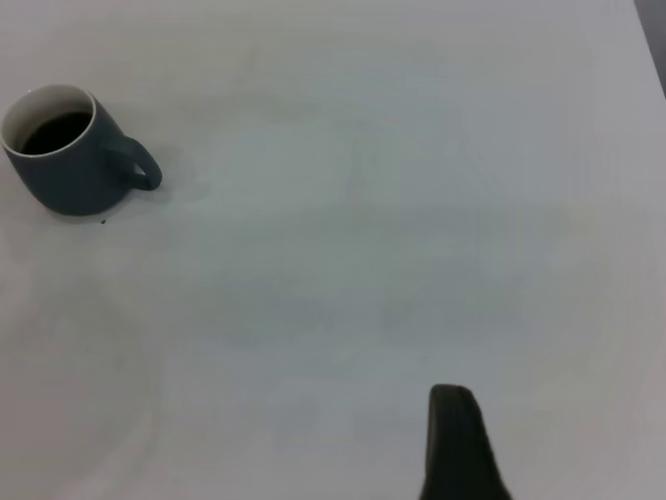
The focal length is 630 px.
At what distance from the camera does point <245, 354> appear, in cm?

Close to 49 cm.

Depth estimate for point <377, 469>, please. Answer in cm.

It's about 45 cm away.

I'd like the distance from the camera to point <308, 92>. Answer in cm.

That's 62 cm.

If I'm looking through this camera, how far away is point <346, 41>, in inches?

Around 26 in.

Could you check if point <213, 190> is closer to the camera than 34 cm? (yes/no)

No.

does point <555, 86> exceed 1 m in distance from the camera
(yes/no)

No.

